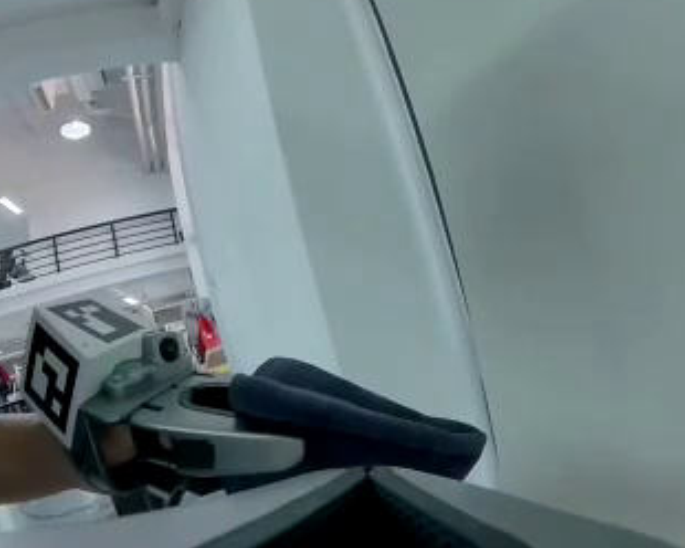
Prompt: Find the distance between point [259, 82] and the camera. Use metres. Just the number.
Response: 0.499

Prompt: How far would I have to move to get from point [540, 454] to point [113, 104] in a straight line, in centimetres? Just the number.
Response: 727.7

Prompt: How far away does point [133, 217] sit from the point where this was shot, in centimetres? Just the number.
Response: 620.7

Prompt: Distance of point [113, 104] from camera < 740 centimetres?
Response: yes

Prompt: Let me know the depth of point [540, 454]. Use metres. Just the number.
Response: 0.400

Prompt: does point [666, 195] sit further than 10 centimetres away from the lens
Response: yes

